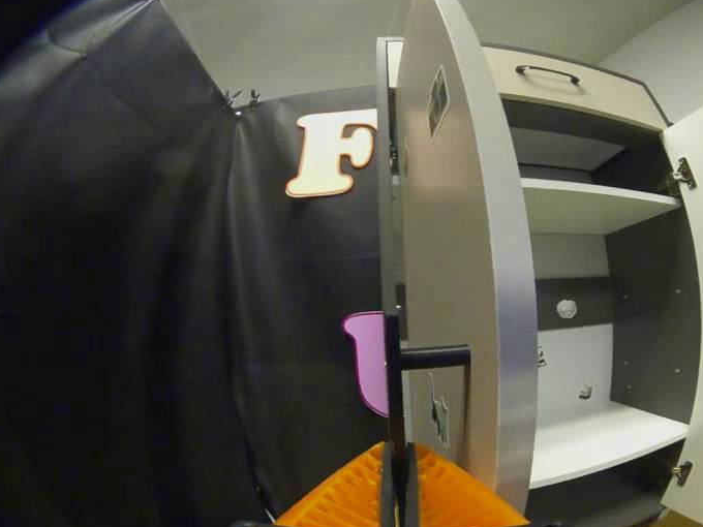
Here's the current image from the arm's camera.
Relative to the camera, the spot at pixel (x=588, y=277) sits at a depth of 578 millimeters.
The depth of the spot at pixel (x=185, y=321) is 617 millimeters.
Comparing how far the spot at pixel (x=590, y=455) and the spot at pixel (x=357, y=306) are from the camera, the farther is the spot at pixel (x=357, y=306).
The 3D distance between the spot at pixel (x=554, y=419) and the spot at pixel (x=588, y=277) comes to 355 millimeters.
